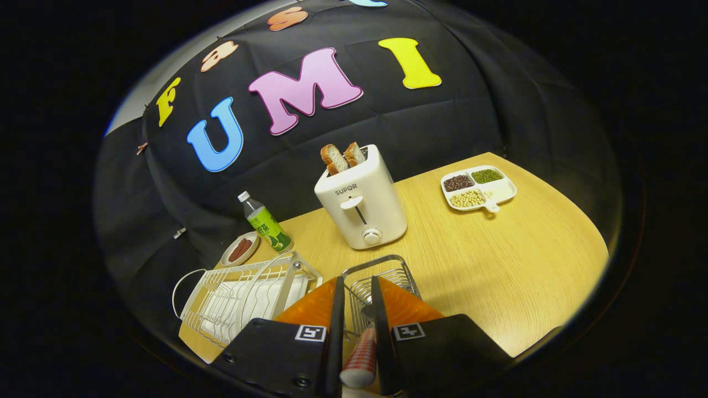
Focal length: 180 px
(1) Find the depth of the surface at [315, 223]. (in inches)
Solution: 20.9
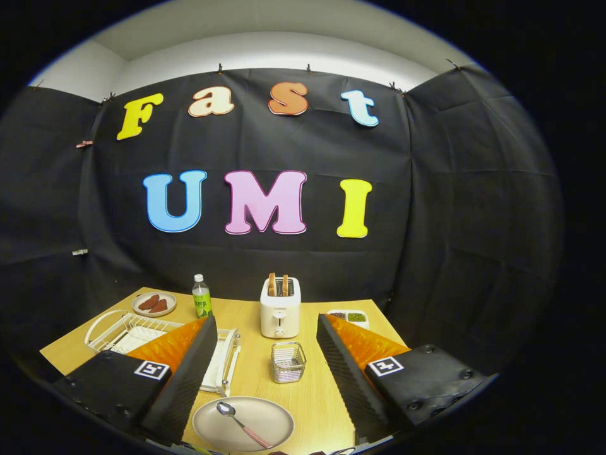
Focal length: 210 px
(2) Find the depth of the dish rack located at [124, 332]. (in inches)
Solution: 15.9
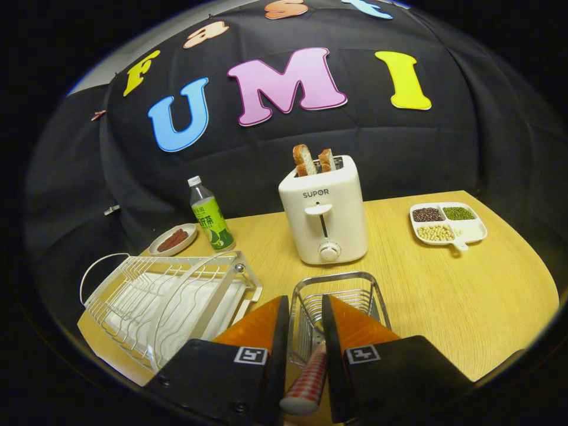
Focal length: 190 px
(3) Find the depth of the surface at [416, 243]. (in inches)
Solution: 11.0
